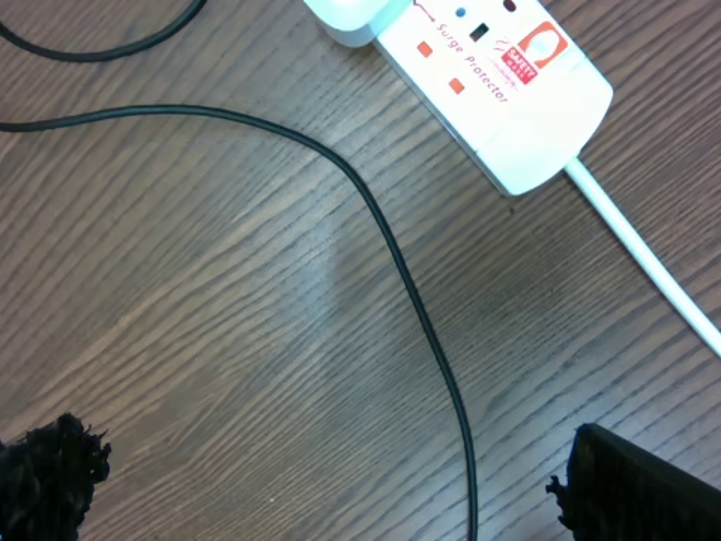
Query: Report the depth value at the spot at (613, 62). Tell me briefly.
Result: The range from the camera to the spot at (613, 62) is 0.242 metres.
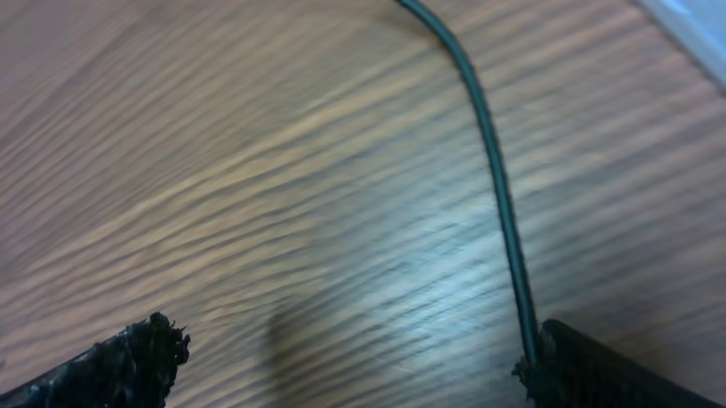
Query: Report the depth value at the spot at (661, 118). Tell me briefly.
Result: The range from the camera to the spot at (661, 118) is 0.105 metres.
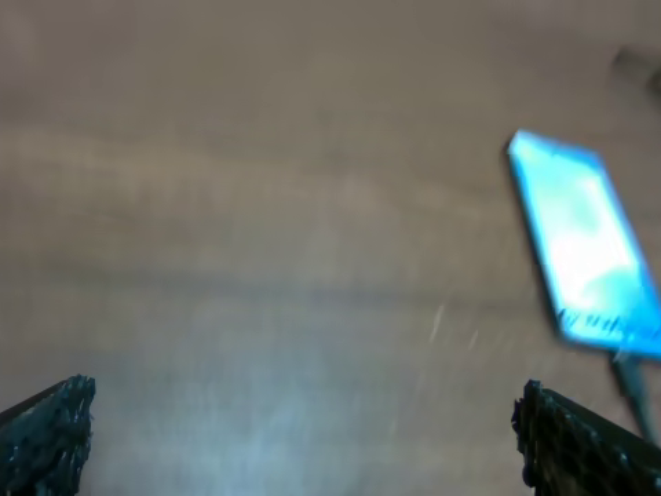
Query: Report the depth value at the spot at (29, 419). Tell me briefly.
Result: The range from the camera to the spot at (29, 419) is 0.074 metres.
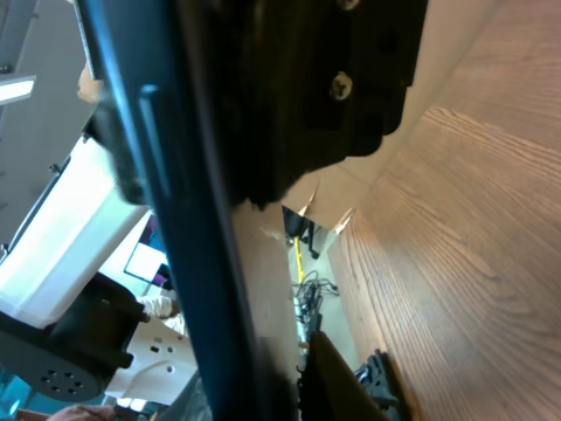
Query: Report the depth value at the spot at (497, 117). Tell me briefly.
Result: The range from the camera to the spot at (497, 117) is 0.611 metres.
